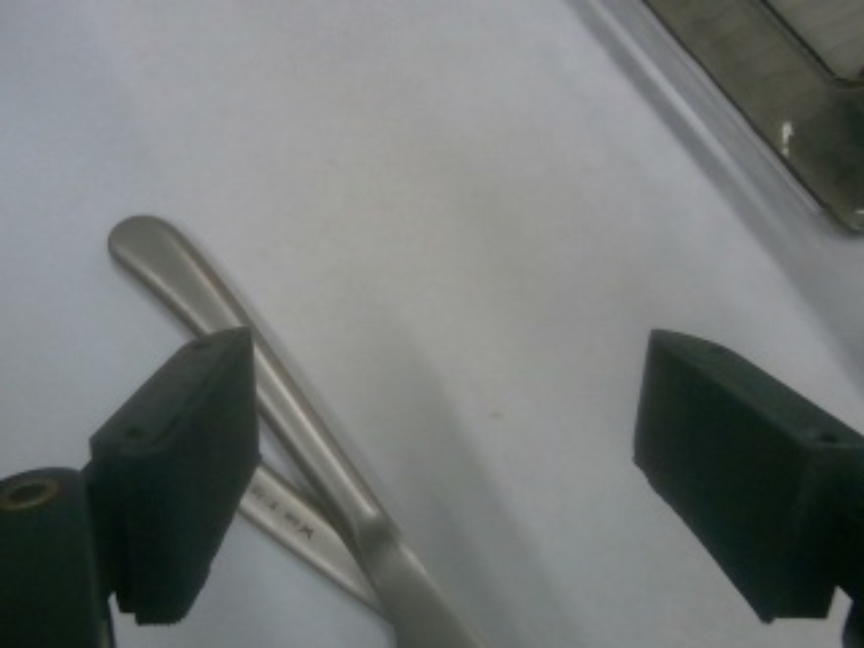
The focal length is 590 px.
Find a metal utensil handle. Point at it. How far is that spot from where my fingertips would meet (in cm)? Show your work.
Where the fingertips would meet: pixel (439, 358), depth: about 11.2 cm
Metal utensil handle: pixel (149, 247), depth: about 16.6 cm
Ahead = object depth - fingertip depth = 16.6 - 11.2 = 5.4 cm
Right of the fingertips: about -7.8 cm
Down from the fingertips: about -2.8 cm
Total distance = sqrt(ahead^2 + right^2 + down^2) = sqrt(5.4^2 + (-7.8)^2 + (-2.8)^2) = 9.9 cm
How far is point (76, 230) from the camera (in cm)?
17.1
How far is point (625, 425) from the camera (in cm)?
16.0
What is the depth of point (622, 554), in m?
0.149
